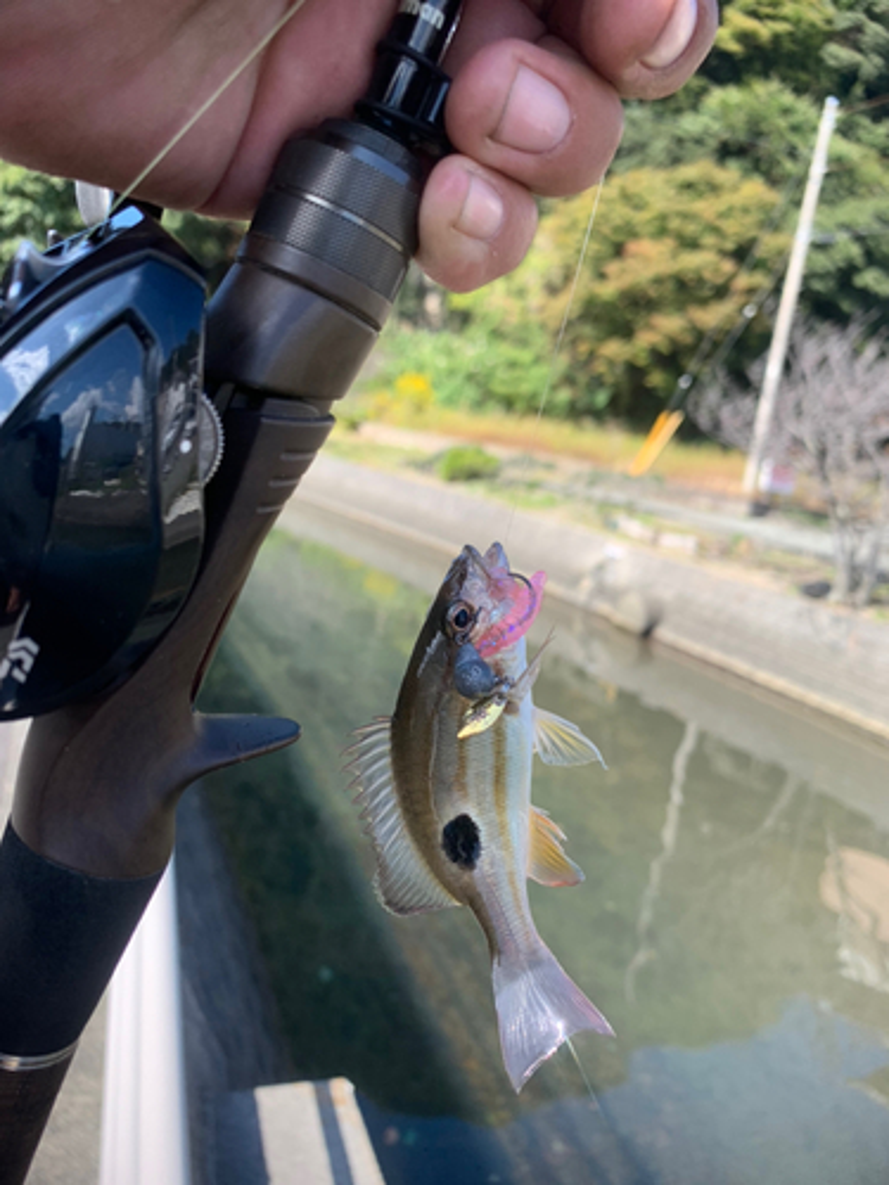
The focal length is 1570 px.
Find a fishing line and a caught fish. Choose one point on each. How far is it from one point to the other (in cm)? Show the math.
Fishing line: at (560, 340), depth ≈ 32.5 cm
Caught fish: at (480, 795), depth ≈ 33.2 cm
Difference across the image ≈ 9.6 cm
Depth difference = 33.2 - 32.5 = 0.7 cm
Distance = √(difference across the image² + depth difference²) = √(9.6² + 0.7²) = 9.6 cm
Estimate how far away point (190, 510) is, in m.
0.295
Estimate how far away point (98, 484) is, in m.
0.283
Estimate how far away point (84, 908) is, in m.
0.315
